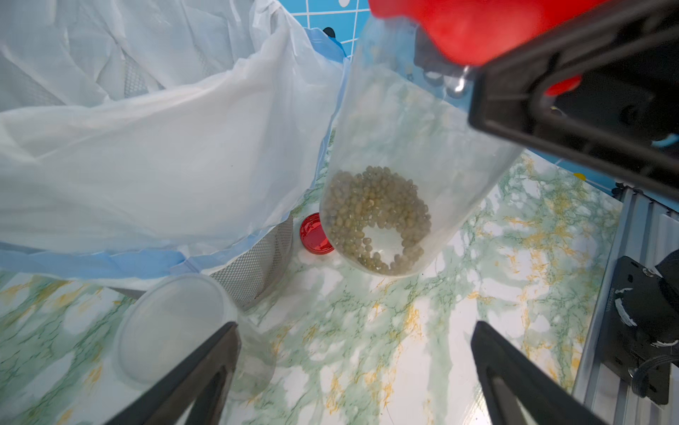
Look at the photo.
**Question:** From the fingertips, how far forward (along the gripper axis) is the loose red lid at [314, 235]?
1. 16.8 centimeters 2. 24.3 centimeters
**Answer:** 2

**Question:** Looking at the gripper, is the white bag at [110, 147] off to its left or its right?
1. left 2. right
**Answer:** 1

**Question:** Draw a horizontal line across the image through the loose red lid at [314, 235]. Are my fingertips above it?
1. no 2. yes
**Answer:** 1

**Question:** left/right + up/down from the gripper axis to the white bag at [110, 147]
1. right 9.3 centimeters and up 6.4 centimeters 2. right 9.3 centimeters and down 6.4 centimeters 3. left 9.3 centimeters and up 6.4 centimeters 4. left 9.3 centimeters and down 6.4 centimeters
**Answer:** 3

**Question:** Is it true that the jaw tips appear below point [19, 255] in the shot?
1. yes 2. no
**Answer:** 1

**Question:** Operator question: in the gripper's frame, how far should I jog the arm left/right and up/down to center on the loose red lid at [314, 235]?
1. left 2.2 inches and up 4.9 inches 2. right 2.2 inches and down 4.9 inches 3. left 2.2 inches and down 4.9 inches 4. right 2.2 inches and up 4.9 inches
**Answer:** 3

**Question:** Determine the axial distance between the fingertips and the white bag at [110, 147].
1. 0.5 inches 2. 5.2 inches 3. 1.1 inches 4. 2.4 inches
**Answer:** 3

